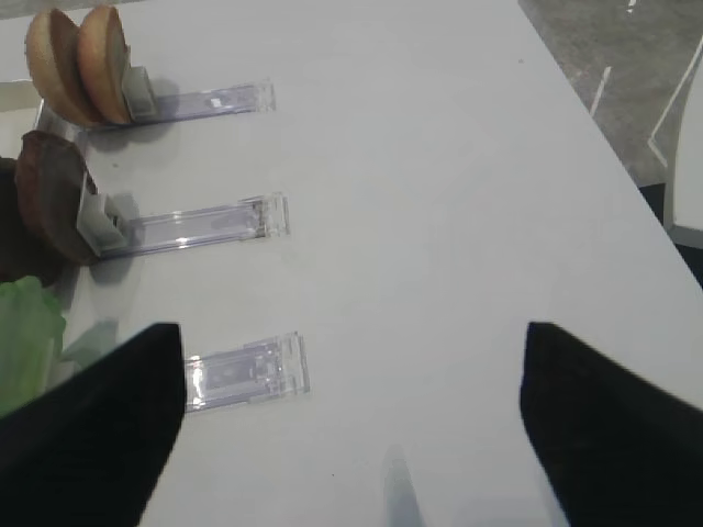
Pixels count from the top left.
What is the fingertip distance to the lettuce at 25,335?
23.8 cm
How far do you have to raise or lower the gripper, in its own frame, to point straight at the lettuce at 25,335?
8.0 cm down
